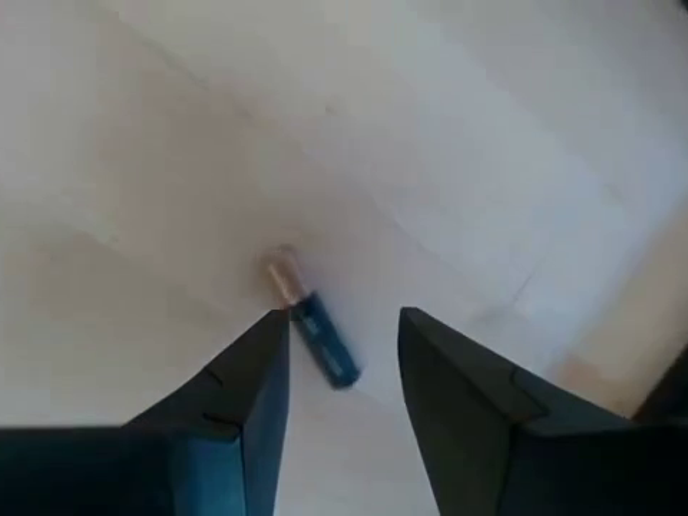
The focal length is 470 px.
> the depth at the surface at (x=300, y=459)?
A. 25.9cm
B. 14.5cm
B. 14.5cm
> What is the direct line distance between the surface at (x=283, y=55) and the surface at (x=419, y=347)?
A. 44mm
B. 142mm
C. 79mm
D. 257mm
C. 79mm
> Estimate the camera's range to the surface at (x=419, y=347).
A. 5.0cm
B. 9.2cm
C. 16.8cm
B. 9.2cm
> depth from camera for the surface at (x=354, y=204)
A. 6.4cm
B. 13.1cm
B. 13.1cm
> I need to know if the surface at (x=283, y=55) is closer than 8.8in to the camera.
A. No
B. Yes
B. Yes
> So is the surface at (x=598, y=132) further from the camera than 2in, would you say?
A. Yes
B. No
A. Yes
